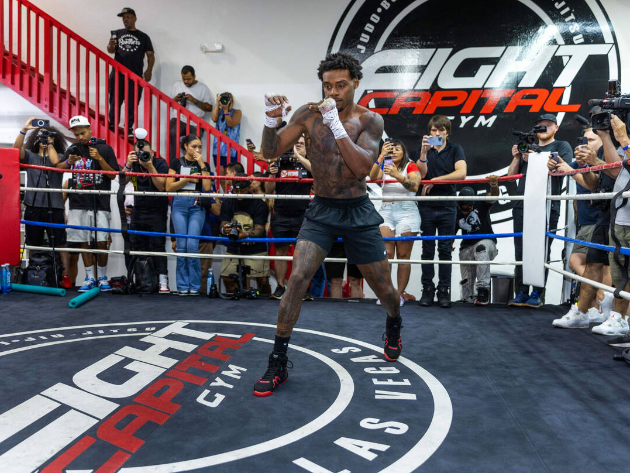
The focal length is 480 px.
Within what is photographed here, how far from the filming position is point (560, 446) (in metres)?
1.44

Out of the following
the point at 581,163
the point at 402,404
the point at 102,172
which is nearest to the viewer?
the point at 402,404

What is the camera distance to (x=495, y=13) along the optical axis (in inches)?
219

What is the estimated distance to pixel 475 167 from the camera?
561cm

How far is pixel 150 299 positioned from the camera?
3.48 metres

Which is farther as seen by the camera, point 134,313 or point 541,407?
point 134,313

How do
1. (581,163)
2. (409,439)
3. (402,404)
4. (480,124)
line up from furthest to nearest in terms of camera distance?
(480,124) → (581,163) → (402,404) → (409,439)

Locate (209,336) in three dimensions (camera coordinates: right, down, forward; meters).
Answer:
(-0.56, 0.52, 2.52)

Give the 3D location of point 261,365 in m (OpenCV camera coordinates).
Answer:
(-0.24, 0.57, 2.11)

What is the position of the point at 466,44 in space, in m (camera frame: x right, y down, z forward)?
(1.75, -2.22, 5.61)

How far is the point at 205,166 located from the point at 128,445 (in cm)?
304

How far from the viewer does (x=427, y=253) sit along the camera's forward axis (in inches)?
141

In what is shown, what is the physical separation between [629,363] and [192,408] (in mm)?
1918

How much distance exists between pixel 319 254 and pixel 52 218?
9.77 ft

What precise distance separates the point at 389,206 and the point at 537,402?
2.09 m

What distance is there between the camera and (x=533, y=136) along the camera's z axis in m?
3.44

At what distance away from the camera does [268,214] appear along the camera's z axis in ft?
14.1

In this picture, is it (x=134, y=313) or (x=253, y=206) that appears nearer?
(x=134, y=313)

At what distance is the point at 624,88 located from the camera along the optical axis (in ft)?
17.8

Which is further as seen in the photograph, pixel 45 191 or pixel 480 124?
pixel 480 124

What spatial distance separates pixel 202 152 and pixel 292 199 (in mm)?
2569

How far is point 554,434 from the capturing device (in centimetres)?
151

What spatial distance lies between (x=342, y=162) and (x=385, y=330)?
0.98 metres
